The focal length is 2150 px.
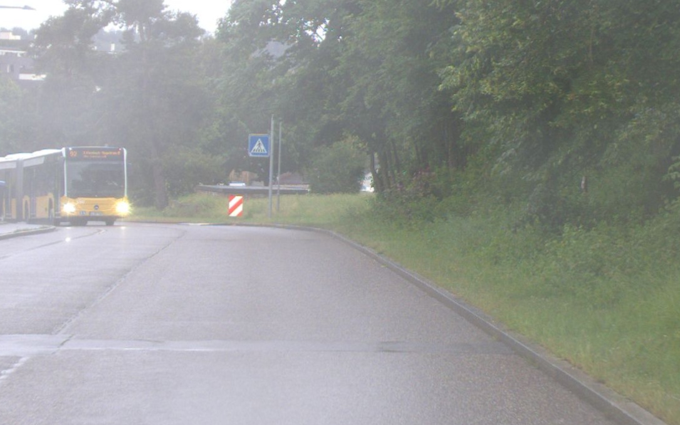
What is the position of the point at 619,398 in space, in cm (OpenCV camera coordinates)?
(167, 111, 1285)

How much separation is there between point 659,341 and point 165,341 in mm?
4000

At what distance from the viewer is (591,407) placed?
12.5m

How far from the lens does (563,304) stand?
1878 cm

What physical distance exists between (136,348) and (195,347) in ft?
1.46

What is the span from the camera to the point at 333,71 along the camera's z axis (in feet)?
213

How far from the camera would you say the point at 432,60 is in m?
40.6

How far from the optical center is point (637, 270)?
65.6 feet

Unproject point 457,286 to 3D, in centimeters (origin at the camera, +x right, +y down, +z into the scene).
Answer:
(130, 81, 2376)

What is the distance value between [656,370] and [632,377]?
0.23 meters

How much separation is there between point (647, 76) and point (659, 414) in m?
10.1

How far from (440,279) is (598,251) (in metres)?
2.15

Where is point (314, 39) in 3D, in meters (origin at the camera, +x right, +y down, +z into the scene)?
(-0.74, -5.06, 63.24)

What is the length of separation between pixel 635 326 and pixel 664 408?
406 centimetres

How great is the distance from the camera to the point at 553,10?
68.4ft

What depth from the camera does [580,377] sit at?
14284 millimetres

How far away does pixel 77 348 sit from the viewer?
52.2ft

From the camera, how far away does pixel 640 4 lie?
2100 centimetres
